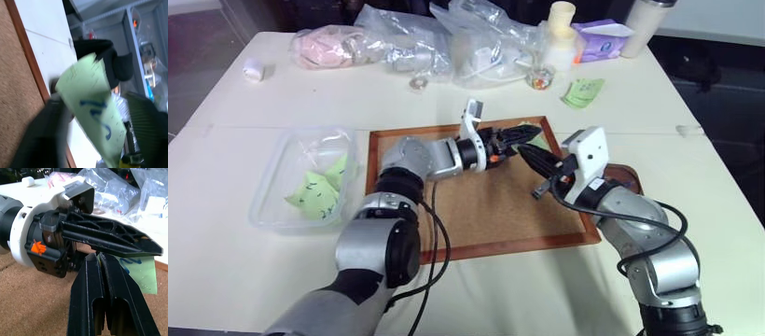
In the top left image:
The camera sees the green note near (x=90, y=105) at a depth of 0.093 metres.
Of the spot at pixel (x=59, y=108) and the spot at pixel (x=121, y=123), the one nearer the lens is the spot at pixel (x=59, y=108).
The camera is separated from the spot at pixel (x=109, y=128) by 0.100 metres.
Comparing the spot at pixel (x=27, y=21) and the spot at pixel (x=21, y=94), the more distant object is the spot at pixel (x=27, y=21).
In this photo, of the spot at pixel (x=53, y=44) and the spot at pixel (x=103, y=94), the more distant one is the spot at pixel (x=53, y=44).
The spot at pixel (x=21, y=94) and the green note near (x=90, y=105) are 0.094 metres apart.
